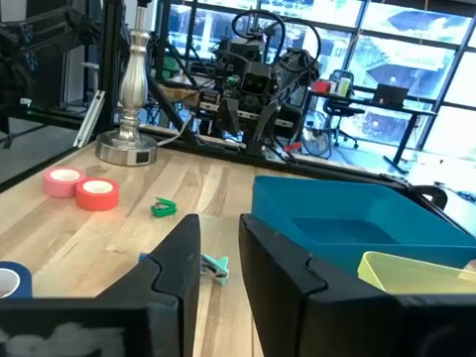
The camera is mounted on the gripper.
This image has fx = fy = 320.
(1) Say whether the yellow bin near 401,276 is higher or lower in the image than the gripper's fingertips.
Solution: Lower.
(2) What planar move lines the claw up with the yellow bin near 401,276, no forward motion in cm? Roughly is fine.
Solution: 21 cm right, then 17 cm down.
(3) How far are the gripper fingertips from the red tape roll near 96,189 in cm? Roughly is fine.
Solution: 40 cm.
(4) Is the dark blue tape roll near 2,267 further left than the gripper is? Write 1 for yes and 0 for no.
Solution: 1
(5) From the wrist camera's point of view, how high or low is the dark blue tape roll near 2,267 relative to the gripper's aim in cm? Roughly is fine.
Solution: 12 cm down.
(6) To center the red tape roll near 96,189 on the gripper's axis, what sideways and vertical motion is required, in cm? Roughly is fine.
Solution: 16 cm left, then 13 cm down.
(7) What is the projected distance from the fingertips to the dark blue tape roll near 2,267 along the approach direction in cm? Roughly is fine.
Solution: 15 cm.
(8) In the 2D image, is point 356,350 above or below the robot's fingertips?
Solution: Below.
